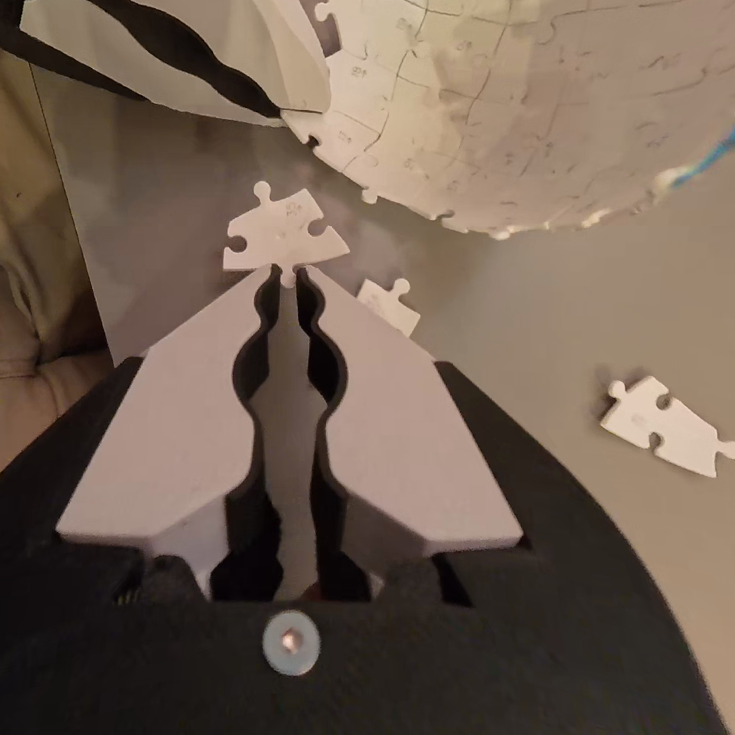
The surface at 260,211 is how far from the shell at 520,7? Reply in plain English. -> Taking depth into account, the shell at 520,7 and the surface at 260,211 are 4.1 inches apart.
What depth would a depth sensor at the camera report for the surface at 421,513? Reply in plain English. -> Relative to the camera, the surface at 421,513 sits at a depth of 2.8 inches.
The surface at 401,484 or the shell at 520,7, which one's closer? Reply in plain English. -> Weighing the shell at 520,7 against the surface at 401,484 for camera distance, the nearer is the surface at 401,484.
how far away is the surface at 286,477 from the camera in this shot
Reply in plain English. -> The z-distance from the camera to the surface at 286,477 is 6.5 inches.
